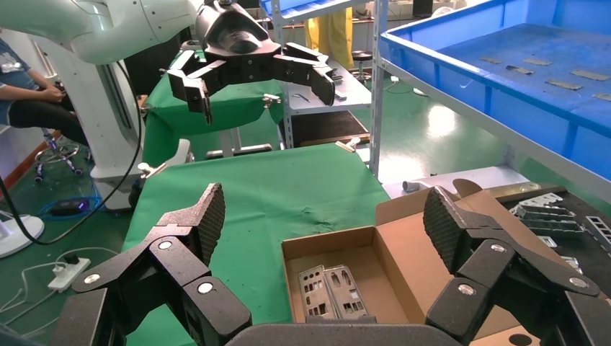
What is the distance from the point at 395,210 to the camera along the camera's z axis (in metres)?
0.558
